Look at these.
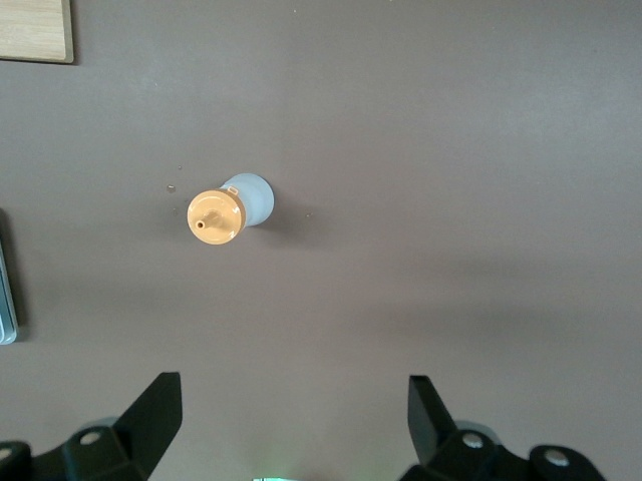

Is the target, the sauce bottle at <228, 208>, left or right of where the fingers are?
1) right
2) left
2)
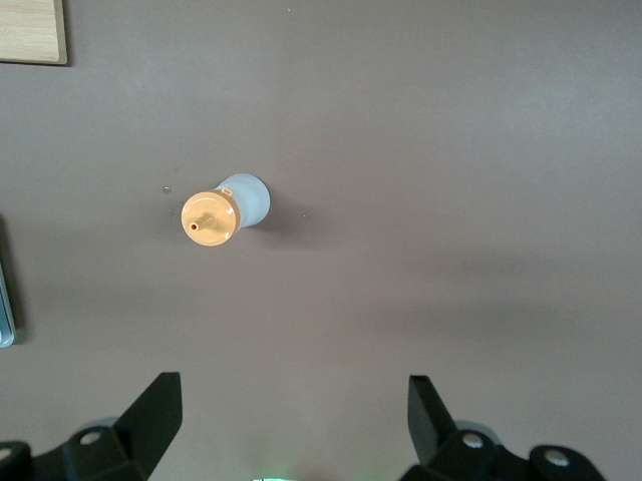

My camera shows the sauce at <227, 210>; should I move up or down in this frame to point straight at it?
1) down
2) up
2)
